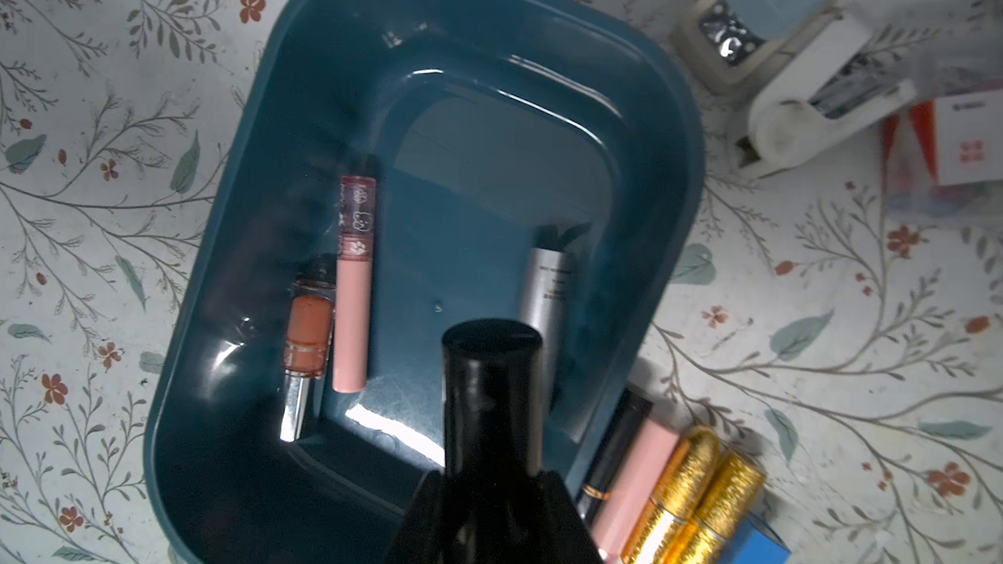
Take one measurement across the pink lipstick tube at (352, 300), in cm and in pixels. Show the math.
Actual span ≈ 10.1 cm
Endpoints: (349, 392), (358, 176)
Apparent span = √((358 − 349)² + (392 − 176)²) = 216 px
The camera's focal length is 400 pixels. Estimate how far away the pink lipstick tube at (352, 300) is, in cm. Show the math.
Depth = focal length × actual span ÷ apparent span = 400 × 10.1 ÷ 216 = 18.7 cm
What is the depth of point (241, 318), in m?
0.175
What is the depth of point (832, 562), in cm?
19.2
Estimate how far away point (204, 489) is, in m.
0.172
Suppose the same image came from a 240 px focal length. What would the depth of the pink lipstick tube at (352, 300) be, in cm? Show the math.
Depth = focal length × actual span ÷ apparent span = 240 × 10.1 ÷ 216 = 11.2 cm
